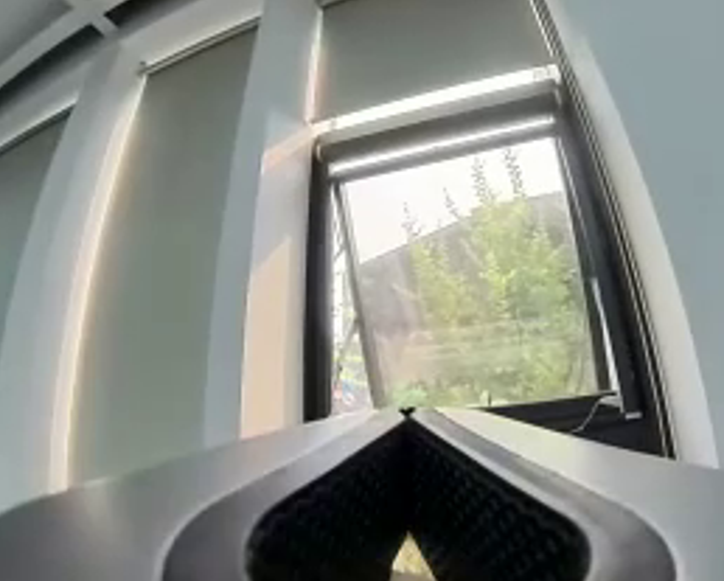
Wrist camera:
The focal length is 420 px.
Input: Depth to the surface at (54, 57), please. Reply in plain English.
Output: Relative to the camera, the surface at (54, 57) sits at a depth of 72.3 inches.
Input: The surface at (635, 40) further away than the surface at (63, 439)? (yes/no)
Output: no
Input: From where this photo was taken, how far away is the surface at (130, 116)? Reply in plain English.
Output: Looking through the camera, the surface at (130, 116) is about 63.2 inches away.
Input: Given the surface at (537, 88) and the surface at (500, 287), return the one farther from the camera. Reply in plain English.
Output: As for the surface at (537, 88) and the surface at (500, 287), the farther away is the surface at (500, 287).
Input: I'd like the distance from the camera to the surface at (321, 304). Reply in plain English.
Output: The camera is separated from the surface at (321, 304) by 42.2 inches.
